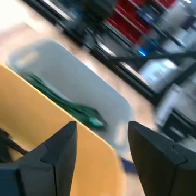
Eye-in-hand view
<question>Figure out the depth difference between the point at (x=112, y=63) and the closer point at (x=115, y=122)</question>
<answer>Depth difference is 28.8 cm.</answer>
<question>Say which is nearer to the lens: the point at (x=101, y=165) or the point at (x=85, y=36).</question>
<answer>The point at (x=101, y=165) is in front.</answer>
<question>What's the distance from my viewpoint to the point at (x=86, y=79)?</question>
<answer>It's roughly 33.1 cm from the lens.</answer>
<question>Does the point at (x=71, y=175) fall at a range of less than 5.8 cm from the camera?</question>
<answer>No.</answer>
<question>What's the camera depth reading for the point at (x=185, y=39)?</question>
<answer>387.2 cm.</answer>
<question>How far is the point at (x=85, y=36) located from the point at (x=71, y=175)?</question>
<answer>About 56.0 cm.</answer>
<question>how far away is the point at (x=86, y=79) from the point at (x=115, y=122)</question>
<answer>Close to 9.8 cm.</answer>
